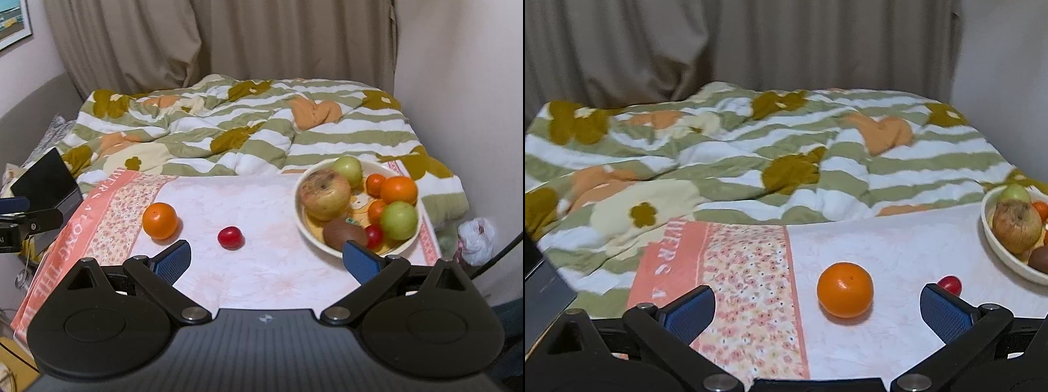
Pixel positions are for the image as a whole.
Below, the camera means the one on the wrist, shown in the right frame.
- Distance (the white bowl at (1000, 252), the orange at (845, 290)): 21.7 cm
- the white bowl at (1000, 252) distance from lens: 37.6 cm
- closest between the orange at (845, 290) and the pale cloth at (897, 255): the orange
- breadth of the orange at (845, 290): 5.8 cm
